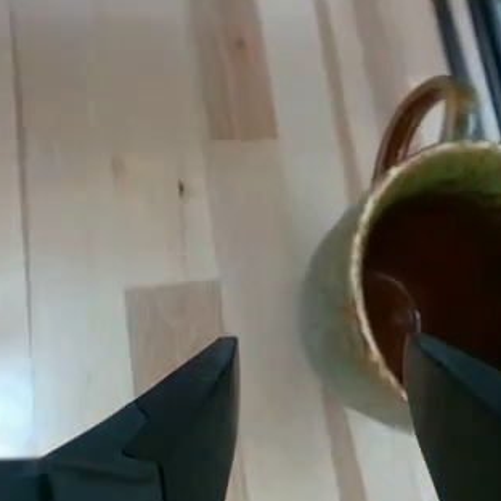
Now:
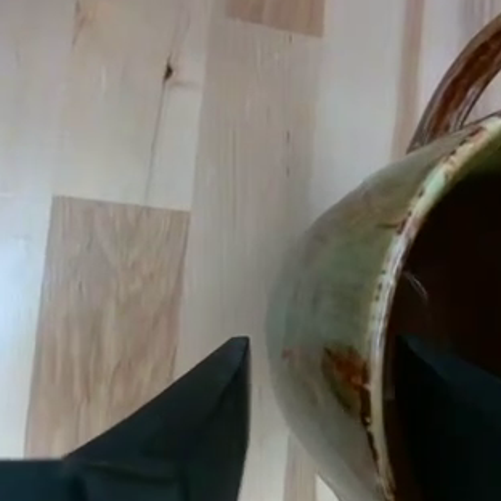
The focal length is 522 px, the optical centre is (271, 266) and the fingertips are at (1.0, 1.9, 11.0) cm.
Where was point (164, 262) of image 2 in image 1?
[209, 317]
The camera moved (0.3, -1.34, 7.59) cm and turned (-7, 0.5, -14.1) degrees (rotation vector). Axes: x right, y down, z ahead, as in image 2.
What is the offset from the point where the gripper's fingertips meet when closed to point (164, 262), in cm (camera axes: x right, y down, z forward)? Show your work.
Match in image 1: (209, 317)
Lens distortion: small
With the camera's turn undone = (209, 317) rotated by (7, -0.5, 14.1) degrees = (202, 237)
Parallax in x = 202 - 164 = 38 px
Pixels from centre = 202 - 271 = -69 px
Depth = (focal length * move right - pixels from centre * move ahead) / parallax = (522 * 0.3 - (-69) * 7.59) / 38 = (156.6 - (-523.71)) / 38 = 680.31 / 38 = 17.9 cm
Right of the camera = (x - centre x) * depth / focal length = (164 - 271) * 17.9 / 522 = -3.7 cm
Down from the camera = (y - centre y) * depth / focal length = (262 - 266) * 17.9 / 522 = -0.1 cm
From the fingertips = (right, down, depth) - fingertips = (-3.7, -0.1, 17.9) - (1.0, 1.9, 11.0) = (-4.7, -2.0, 6.9) cm
Between the fingers? no
